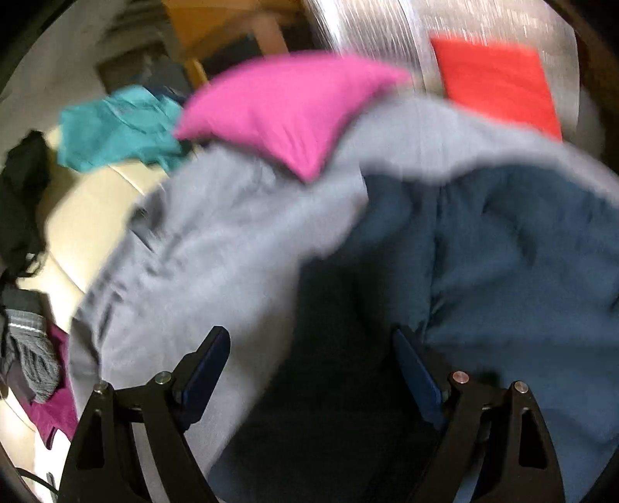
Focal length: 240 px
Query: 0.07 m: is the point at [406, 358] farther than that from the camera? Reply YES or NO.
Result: YES.
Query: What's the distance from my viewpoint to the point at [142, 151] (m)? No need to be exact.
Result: That's 0.40 m.
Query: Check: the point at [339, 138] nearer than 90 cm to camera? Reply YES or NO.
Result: YES.
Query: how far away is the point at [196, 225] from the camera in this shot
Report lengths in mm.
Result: The point at [196, 225] sits about 380 mm away.
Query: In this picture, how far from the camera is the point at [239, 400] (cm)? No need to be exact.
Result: It's about 16 cm away.
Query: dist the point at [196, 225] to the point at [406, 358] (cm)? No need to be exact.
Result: Looks like 39 cm.
